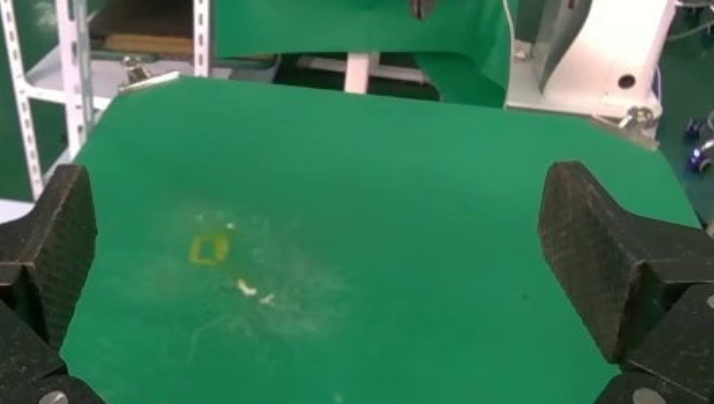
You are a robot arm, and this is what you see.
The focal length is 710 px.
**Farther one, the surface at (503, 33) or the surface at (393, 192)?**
The surface at (503, 33)

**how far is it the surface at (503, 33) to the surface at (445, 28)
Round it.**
Approximately 16 cm

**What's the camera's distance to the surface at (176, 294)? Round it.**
Approximately 58 cm

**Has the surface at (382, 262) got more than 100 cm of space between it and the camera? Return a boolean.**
False

